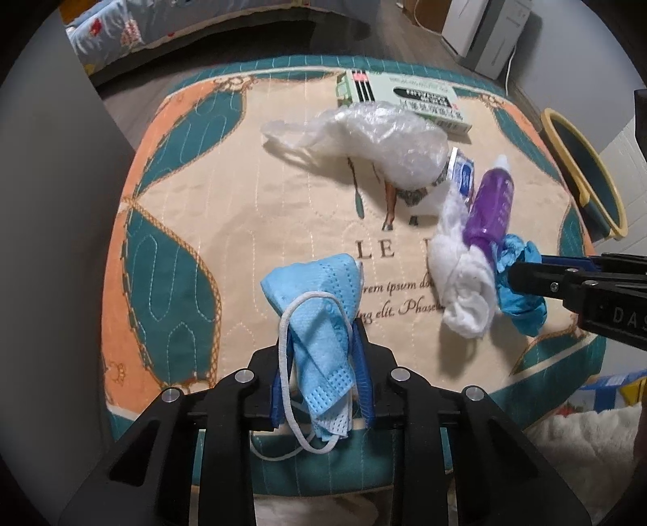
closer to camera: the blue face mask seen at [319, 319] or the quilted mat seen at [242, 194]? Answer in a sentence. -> Of the blue face mask seen at [319, 319] and the quilted mat seen at [242, 194], the shallower in depth is the blue face mask.
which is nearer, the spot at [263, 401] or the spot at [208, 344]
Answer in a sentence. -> The spot at [263, 401] and the spot at [208, 344] differ in depth, and the closer of them is the spot at [263, 401].
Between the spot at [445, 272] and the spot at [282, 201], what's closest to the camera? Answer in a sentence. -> When the spot at [445, 272] and the spot at [282, 201] are compared by distance to the camera, the closer is the spot at [445, 272].
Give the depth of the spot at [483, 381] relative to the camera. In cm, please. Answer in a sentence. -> The distance from the camera to the spot at [483, 381] is 13.0 cm.
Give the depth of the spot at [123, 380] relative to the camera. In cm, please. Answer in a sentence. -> By my estimate, the spot at [123, 380] is 11.5 cm from the camera.
